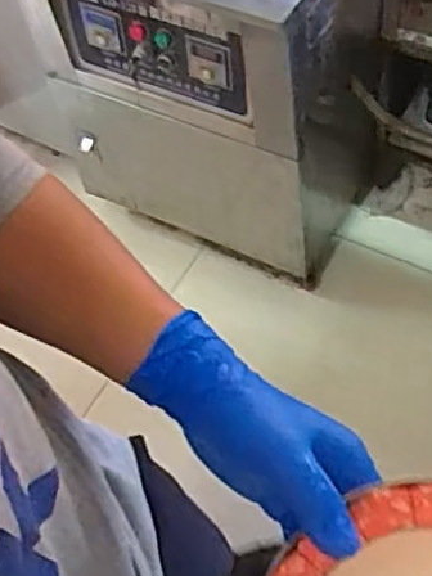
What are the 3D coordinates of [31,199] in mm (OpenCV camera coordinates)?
(-105, -52, 443)

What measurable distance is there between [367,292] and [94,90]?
2.626ft

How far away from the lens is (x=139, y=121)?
1525mm

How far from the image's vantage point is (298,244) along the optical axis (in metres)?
1.579

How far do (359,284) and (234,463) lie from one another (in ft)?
4.714

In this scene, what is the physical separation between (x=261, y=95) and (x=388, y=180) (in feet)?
2.183

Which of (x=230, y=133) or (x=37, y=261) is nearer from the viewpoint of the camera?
(x=37, y=261)

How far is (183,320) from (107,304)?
44 mm

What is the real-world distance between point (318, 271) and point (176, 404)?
145.6 cm

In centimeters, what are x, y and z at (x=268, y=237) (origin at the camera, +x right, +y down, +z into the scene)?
(11.3, -11.2, 162.4)

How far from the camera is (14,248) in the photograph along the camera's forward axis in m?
0.444

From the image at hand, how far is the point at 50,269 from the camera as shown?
0.444 metres

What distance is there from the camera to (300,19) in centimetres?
117.1

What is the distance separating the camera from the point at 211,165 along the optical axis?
1.513 m

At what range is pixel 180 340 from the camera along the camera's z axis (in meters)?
0.440

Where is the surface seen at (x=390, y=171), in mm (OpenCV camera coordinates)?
(427, -285, 1793)

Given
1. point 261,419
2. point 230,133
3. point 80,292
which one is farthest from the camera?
point 230,133

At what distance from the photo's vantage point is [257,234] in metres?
1.635

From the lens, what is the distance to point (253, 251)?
66.85 inches

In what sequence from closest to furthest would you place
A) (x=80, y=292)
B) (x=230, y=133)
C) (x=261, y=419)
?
(x=261, y=419) < (x=80, y=292) < (x=230, y=133)

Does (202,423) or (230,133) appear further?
(230,133)

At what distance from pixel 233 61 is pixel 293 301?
0.732 meters
